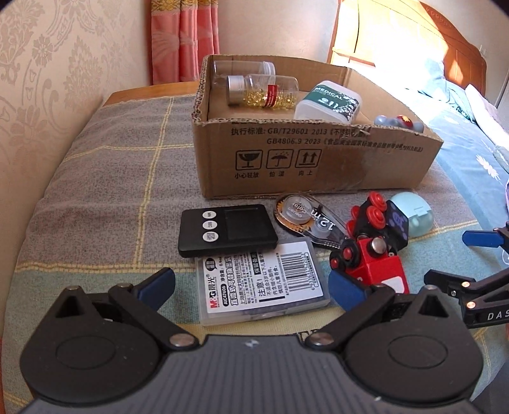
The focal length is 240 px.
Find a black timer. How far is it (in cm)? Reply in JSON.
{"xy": [227, 229], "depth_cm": 17.2}
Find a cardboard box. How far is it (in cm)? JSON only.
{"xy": [318, 166], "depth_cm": 19.1}
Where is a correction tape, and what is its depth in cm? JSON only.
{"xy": [305, 219], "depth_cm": 18.8}
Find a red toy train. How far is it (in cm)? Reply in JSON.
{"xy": [369, 264], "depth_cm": 12.1}
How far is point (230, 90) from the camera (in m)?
0.264
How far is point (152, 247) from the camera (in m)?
0.173
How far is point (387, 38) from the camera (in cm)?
93.7
